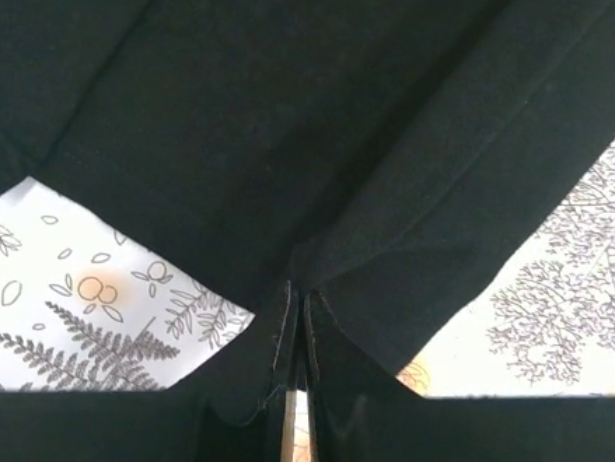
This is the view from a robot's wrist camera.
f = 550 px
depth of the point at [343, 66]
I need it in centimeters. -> Close to 18.6 cm.
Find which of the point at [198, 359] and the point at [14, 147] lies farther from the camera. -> The point at [198, 359] lies farther out.
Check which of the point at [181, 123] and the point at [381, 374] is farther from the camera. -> The point at [181, 123] sits farther back.
